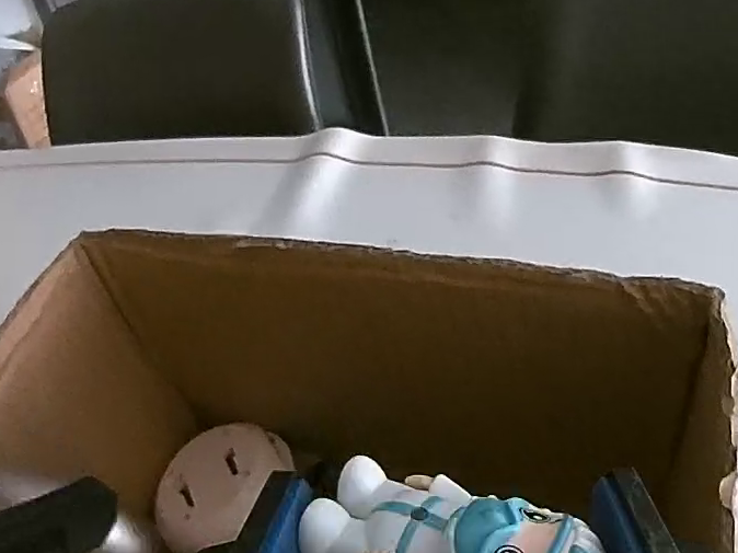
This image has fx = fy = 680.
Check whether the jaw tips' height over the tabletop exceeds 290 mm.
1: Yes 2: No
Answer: 2
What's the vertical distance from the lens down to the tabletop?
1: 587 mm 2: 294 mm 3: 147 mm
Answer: 2
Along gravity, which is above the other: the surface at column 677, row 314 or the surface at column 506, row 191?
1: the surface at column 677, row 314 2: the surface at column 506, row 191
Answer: 1
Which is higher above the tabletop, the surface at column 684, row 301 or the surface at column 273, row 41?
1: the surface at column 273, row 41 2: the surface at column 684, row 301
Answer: 2
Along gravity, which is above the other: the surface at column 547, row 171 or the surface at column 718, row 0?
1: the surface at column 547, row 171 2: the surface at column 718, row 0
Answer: 2
